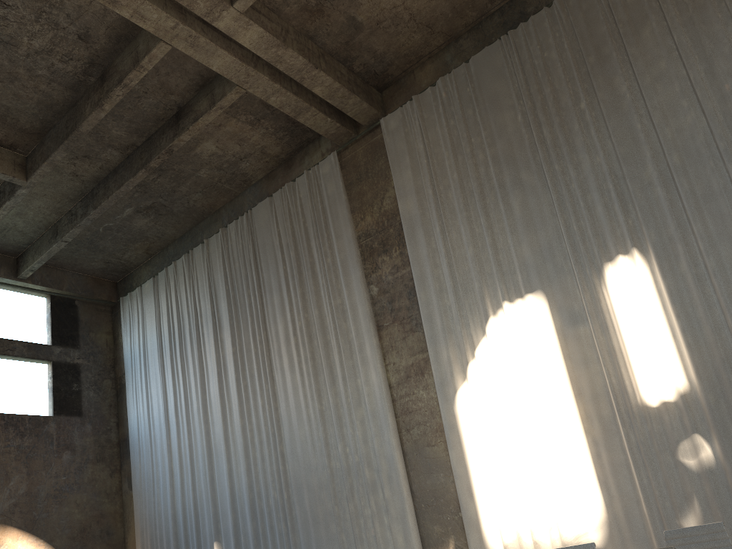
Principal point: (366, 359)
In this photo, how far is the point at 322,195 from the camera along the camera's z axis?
1219 centimetres

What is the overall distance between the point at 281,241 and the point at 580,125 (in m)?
6.16

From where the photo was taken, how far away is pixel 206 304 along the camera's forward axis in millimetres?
14049

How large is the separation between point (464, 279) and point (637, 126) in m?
3.18

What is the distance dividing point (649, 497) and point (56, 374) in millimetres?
13250

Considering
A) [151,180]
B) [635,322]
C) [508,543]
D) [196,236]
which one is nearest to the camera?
[635,322]

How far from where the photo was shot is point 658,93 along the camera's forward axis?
27.5ft

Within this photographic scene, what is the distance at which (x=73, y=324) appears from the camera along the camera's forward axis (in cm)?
1590

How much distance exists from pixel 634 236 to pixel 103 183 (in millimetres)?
10079

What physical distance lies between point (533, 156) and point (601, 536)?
18.1 feet

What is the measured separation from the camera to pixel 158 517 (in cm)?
1406

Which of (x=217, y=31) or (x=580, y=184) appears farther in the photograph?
(x=217, y=31)

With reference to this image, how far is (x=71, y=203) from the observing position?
13309mm

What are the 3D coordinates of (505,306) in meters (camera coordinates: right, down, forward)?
(2.07, -0.79, 9.33)

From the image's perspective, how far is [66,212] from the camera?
1356 cm

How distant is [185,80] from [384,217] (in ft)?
13.4

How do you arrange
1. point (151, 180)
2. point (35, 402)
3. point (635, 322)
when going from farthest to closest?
1. point (35, 402)
2. point (151, 180)
3. point (635, 322)

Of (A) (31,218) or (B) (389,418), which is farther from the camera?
(A) (31,218)

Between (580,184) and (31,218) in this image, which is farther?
(31,218)

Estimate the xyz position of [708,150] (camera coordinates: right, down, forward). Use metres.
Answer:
(4.31, -2.63, 7.89)

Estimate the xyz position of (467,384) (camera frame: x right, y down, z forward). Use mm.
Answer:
(1562, 383, 9704)

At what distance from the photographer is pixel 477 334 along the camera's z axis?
963cm

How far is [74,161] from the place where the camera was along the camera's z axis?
39.6 feet
